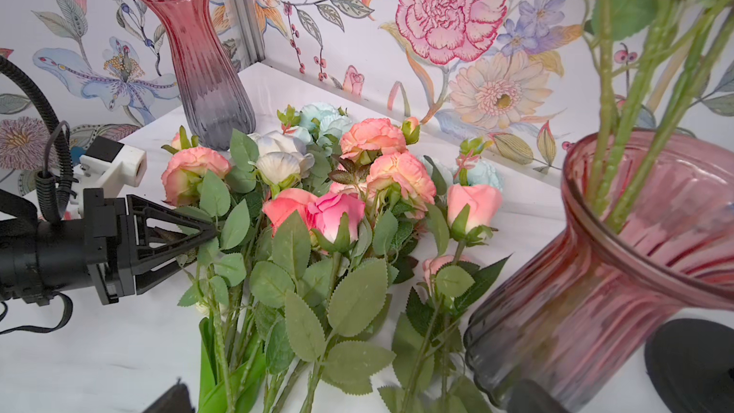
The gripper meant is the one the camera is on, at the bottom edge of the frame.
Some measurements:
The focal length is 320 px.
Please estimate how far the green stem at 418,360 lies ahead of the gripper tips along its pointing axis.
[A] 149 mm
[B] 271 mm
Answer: A
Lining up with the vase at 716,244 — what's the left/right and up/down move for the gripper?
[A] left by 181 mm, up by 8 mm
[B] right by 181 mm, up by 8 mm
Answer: B
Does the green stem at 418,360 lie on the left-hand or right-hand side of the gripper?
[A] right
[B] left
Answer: A
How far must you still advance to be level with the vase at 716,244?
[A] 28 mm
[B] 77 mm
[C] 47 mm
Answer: B
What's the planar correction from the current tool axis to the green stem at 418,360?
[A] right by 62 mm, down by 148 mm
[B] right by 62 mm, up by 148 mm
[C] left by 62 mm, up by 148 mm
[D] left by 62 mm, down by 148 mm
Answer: A
